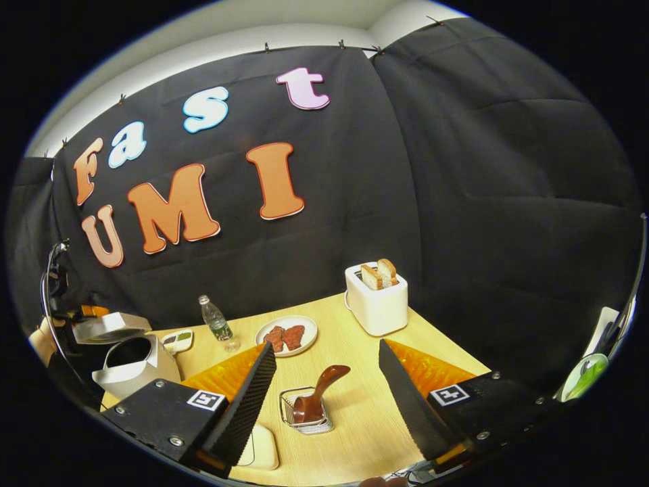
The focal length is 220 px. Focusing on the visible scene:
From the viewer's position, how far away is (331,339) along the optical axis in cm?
54.2

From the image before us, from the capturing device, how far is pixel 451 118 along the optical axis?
0.536 m

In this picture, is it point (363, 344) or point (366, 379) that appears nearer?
point (366, 379)

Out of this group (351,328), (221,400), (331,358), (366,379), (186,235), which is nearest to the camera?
(221,400)

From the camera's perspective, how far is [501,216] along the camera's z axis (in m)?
0.501

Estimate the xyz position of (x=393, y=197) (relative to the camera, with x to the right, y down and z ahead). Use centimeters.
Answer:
(27.9, -21.1, 83.5)

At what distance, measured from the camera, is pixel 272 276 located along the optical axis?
2.617ft

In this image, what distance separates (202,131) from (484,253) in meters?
1.113

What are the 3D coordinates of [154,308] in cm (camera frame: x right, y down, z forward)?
(-76.2, 32.2, 70.4)

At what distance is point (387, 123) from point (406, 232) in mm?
540

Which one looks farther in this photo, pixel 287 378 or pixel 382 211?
pixel 382 211

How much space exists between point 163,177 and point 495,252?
3.928ft

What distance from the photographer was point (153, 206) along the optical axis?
2.003ft

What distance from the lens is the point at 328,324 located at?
624 mm

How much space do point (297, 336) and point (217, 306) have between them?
41.3cm

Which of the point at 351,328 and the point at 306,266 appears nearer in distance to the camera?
the point at 351,328

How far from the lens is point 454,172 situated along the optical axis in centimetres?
62.2

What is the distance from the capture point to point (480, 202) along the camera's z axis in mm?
563

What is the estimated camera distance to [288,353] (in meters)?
0.492

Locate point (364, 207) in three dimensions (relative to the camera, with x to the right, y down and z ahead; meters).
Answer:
(0.153, -0.159, 0.819)

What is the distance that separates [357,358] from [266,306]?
486 mm

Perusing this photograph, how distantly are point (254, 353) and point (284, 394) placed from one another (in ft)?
1.283

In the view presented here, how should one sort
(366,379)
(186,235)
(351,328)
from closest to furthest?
(366,379) → (351,328) → (186,235)
